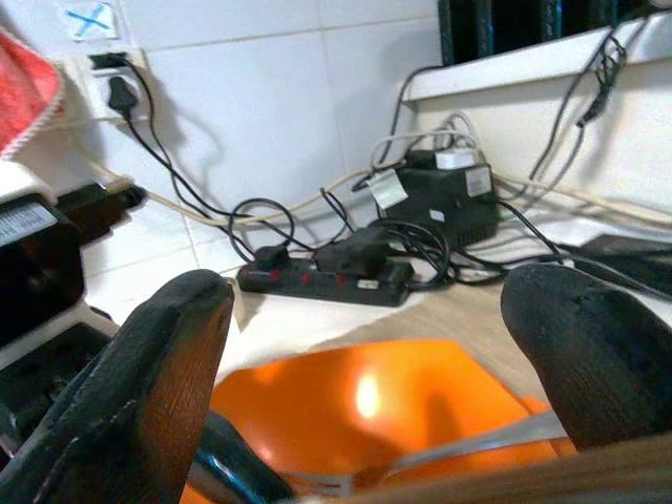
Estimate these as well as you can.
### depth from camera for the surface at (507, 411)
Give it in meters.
0.210

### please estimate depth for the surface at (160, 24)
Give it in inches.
23.0

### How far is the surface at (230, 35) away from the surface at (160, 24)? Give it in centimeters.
9.7

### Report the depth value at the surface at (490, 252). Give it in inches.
21.2

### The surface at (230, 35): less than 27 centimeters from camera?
No

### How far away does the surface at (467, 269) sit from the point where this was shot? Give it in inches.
19.3

